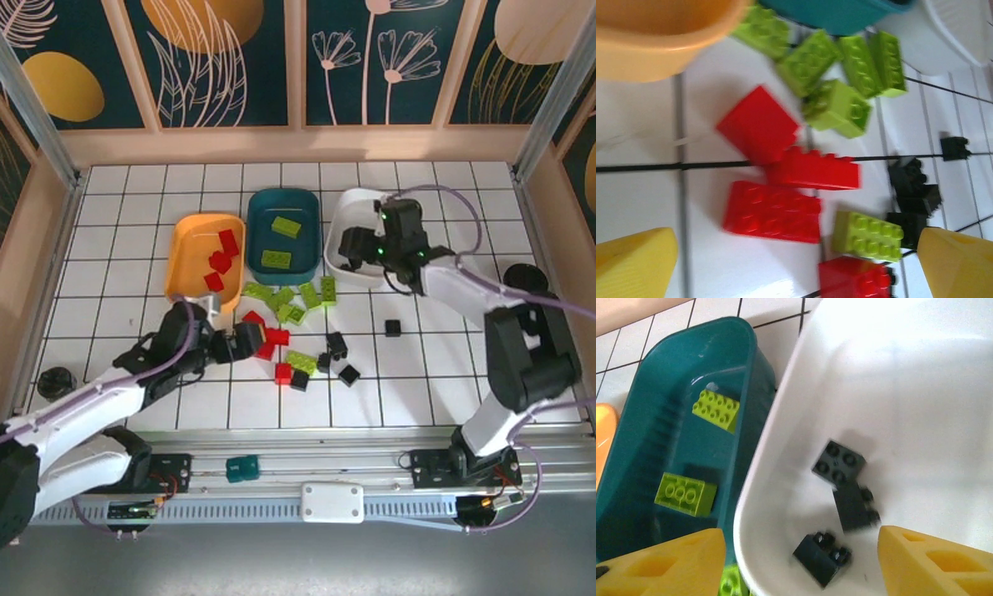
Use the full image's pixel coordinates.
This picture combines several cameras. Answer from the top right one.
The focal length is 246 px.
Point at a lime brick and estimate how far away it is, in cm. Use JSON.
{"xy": [869, 235], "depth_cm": 19.6}
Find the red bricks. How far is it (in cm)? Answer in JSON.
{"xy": [772, 211], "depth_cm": 15.0}
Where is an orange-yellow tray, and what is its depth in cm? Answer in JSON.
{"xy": [652, 37], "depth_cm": 8.5}
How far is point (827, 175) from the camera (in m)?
0.167
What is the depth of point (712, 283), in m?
0.145
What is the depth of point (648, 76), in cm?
13.0
